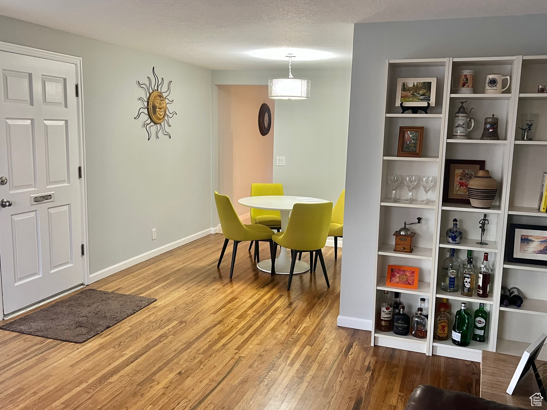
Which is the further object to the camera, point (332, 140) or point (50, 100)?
point (332, 140)

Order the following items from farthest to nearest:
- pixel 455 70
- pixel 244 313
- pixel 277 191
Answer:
1. pixel 277 191
2. pixel 244 313
3. pixel 455 70

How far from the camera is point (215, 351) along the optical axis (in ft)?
10.2

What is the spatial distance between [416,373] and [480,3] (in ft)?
7.42

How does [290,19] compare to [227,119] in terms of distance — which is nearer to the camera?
[290,19]

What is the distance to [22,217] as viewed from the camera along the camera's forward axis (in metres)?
3.63

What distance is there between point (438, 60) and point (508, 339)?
1.93 m

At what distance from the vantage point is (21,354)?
299cm

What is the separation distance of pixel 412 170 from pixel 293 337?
1.49 m

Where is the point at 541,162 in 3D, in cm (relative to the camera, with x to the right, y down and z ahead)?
(172, -27, 293)

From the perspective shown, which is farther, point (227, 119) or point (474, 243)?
point (227, 119)

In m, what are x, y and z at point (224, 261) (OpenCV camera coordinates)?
(-0.57, 0.65, 5.27)

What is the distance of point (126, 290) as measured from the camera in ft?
13.9

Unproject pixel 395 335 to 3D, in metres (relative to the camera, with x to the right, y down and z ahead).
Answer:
(0.86, 0.92, 3.21)

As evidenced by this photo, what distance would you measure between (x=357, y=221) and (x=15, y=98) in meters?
2.77

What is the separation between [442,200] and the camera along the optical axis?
309cm

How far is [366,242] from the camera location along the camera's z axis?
3402 millimetres

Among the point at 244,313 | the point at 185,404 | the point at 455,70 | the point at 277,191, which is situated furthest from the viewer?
the point at 277,191

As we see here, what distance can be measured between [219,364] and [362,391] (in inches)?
35.9

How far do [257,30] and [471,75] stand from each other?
166cm

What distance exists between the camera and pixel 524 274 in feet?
10.0

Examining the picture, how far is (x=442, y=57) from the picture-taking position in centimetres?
304

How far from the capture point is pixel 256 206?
4656 mm
